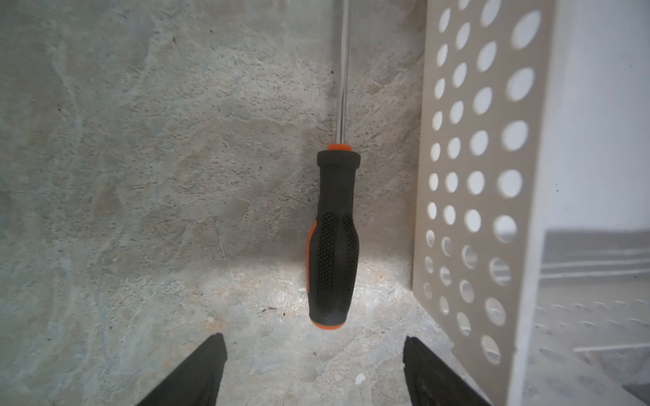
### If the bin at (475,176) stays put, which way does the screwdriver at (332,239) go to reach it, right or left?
right

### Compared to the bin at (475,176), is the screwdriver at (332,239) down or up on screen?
down

